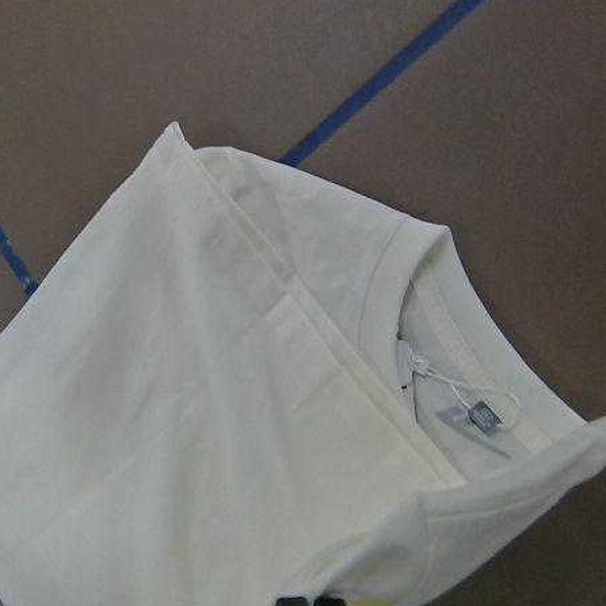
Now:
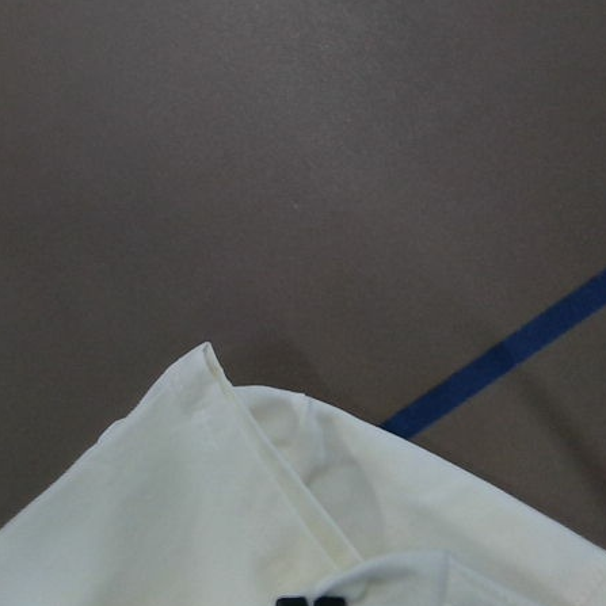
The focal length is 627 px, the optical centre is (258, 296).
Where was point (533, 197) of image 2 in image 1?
[366, 8]
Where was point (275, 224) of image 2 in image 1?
[215, 49]
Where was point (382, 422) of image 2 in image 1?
[279, 159]
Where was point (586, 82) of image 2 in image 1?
out of view
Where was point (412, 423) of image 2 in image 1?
[296, 157]
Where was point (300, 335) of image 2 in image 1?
[231, 115]
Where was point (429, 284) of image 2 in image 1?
[305, 71]
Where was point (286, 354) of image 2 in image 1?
[223, 127]
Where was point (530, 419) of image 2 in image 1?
[364, 144]
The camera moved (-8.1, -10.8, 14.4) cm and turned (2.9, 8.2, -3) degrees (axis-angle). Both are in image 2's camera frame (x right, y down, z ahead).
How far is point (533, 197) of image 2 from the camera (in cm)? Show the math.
Same point in image 1: (366, 8)
Lens distortion: small
With the camera's turn undone = (366, 8) rotated by (-2.9, -8.2, 3) degrees = (287, 53)
Shift in x = 287 - 533 = -246 px
Pixels from centre = 287 - 258 = 29 px
Depth = (focal length · move right - pixels from centre · move ahead) / shift = (627 · (-8.1) - 29 · 14.4) / (-246) = (-5078.7 - 417.6) / (-246) = -5496.3 / (-246) = 22.3 cm
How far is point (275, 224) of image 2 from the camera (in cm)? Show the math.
Same point in image 1: (215, 49)
Lens distortion: small
With the camera's turn undone = (215, 49) rotated by (-2.9, -8.2, 3) degrees = (137, 77)
Shift in y = 77 - 224 = -147 px
Pixels from centre = 77 - 296 = -219 px
Depth = (focal length · move down - pixels from centre · move ahead) / shift = (627 · (-10.8) - (-219) · 14.4) / (-147) = (-6771.6 - (-3153.6)) / (-147) = -3618 / (-147) = 24.6 cm
